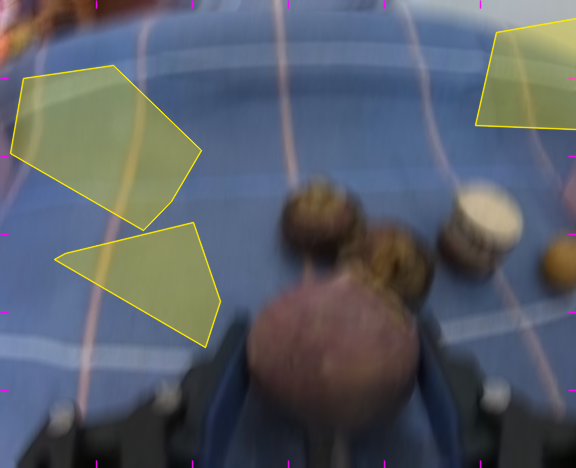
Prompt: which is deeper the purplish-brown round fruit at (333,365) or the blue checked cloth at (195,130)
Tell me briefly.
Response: Farther: the blue checked cloth

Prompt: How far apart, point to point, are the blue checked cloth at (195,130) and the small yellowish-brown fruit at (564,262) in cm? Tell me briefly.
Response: Roughly 20.9 cm.

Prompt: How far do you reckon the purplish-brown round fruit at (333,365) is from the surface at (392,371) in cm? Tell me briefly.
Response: Approximately 1.5 cm.

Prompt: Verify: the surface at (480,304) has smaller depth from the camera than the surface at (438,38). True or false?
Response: True

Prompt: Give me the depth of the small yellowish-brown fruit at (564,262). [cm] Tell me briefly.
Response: Somewhere near 14.1 cm.

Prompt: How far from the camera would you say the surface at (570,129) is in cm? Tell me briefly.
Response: Depth: 22.6 cm.

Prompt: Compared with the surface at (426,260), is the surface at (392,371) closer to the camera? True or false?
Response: True

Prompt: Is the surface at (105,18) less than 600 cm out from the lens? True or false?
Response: True

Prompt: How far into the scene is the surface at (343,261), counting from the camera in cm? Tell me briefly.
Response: Its depth is about 13.9 cm.

